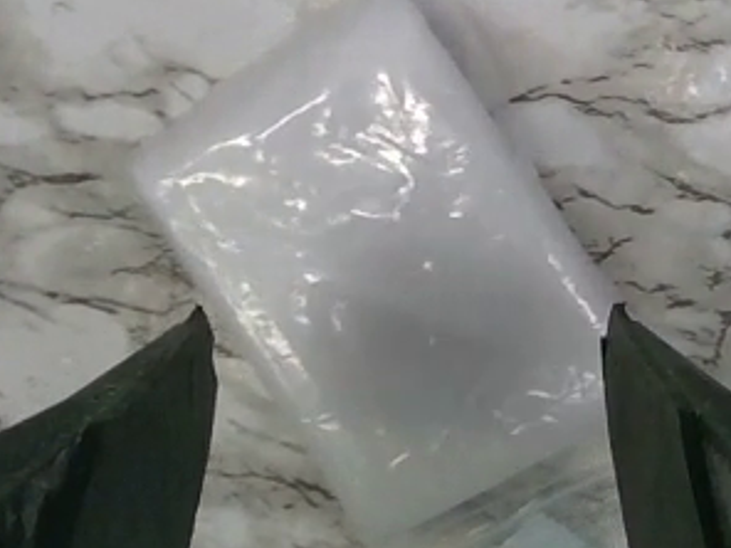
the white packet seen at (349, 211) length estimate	11.3 cm
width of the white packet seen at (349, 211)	6.6 cm
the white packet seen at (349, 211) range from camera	18.6 cm
